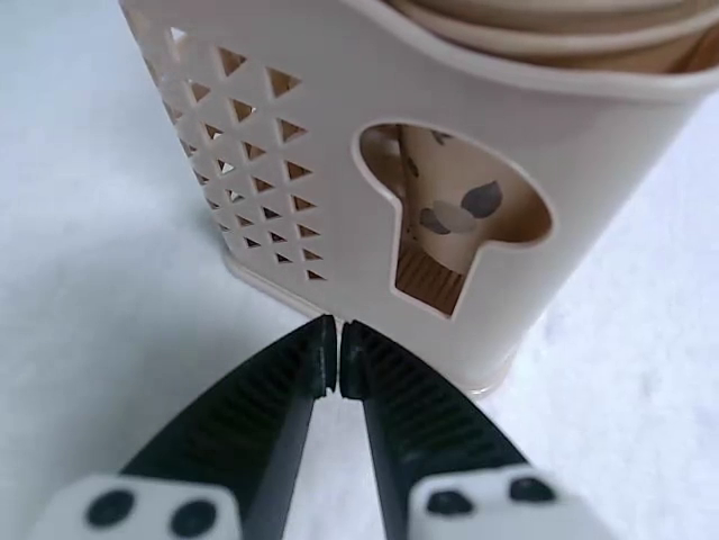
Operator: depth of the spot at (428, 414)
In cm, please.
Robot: 10
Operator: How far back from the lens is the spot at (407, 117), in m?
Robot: 0.11
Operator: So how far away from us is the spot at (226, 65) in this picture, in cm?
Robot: 13
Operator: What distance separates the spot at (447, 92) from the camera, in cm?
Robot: 10
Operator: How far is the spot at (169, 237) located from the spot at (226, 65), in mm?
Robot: 141
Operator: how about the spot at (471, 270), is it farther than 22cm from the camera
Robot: no
